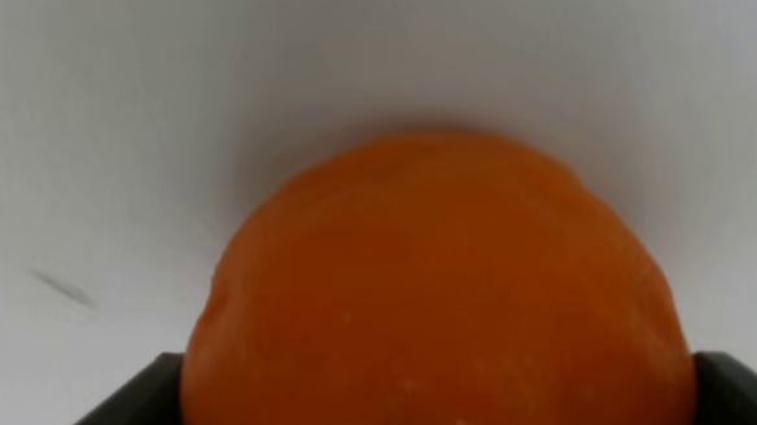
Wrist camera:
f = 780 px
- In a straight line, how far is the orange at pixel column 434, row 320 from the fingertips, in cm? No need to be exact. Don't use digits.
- Four centimetres
